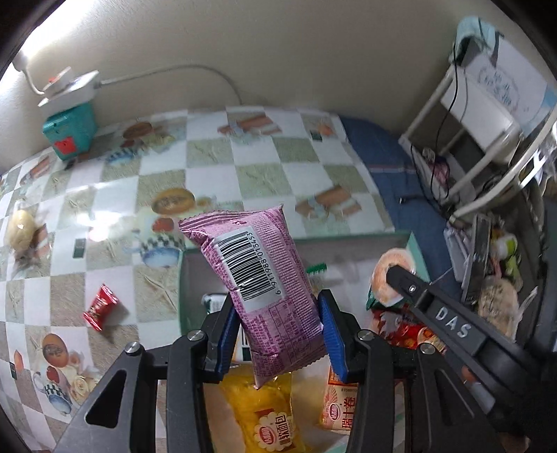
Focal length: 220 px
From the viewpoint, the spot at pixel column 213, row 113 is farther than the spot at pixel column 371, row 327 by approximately 10.5 cm.
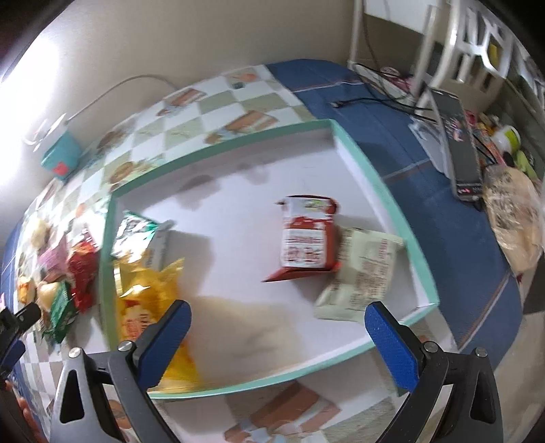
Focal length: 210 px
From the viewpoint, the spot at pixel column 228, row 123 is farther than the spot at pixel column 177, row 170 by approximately 4.9 cm.
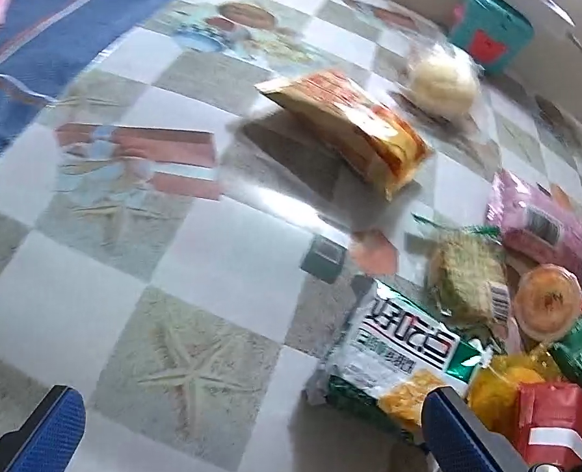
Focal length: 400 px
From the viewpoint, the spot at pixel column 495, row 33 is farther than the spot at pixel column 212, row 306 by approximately 18.8 cm.
